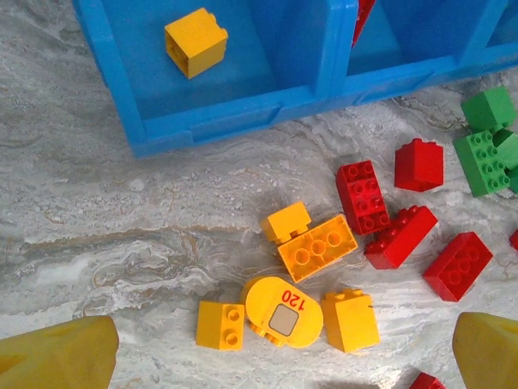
Q1. Of the two sideways gaps around the red lego located at x=452, y=274, is the gap to the left border the smaller one? Return JSON.
A1. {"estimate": "no"}

Q2. If the gripper moves right in the camera's view, relative to the orange-yellow lego located at x=349, y=317 is it heading toward it or away from it? Return JSON.
A2. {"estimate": "toward it"}

Q3. Would sliding the orange-yellow lego located at x=349, y=317 a little rightward in the image bring it nearer to the red lego located at x=452, y=274? Return JSON.
A3. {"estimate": "yes"}

